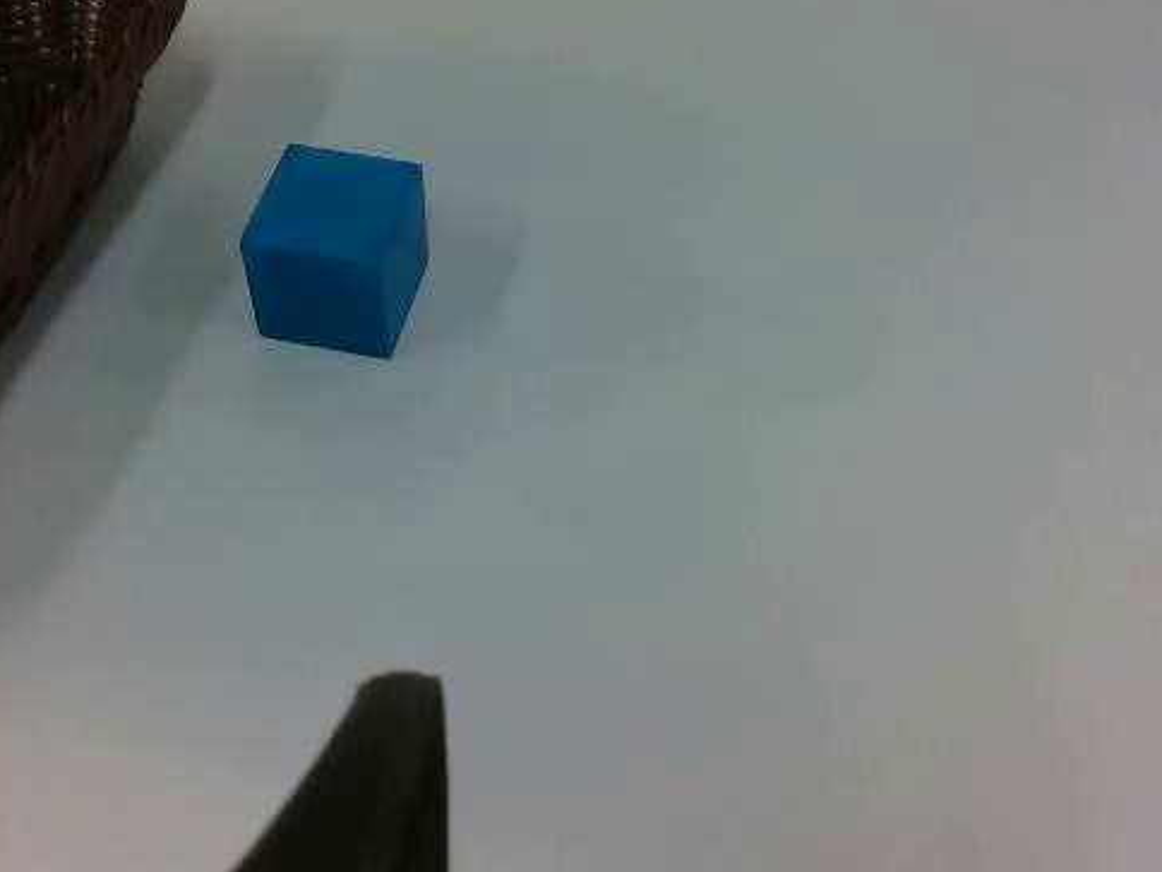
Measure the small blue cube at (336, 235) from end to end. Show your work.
True size ≈ 6.6 cm
Edge pixels: (317, 344), (351, 155)
Apparent size = √((351 − 317)² + (344 − 155)²) = 192 px
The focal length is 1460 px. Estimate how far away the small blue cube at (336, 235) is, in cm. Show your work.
Depth = focal length × true size / apparent size = 1460 × 6.6 / 192 = 50.2 cm
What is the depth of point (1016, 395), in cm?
49.4
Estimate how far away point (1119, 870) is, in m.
0.388
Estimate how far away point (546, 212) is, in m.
0.556
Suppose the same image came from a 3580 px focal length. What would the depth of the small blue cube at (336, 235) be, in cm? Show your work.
Depth = focal length × true size / apparent size = 3580 × 6.6 / 192 = 123.1 cm
